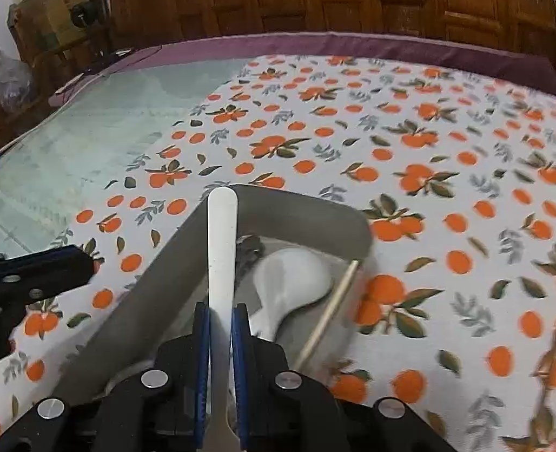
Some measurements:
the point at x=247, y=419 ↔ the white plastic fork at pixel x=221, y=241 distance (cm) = 8
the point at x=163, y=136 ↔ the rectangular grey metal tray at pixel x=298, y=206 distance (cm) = 29
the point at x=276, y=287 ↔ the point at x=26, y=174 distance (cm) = 54
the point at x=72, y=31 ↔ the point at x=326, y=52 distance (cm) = 143
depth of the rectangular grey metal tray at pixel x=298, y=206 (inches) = 9
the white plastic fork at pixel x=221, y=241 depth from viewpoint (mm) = 137
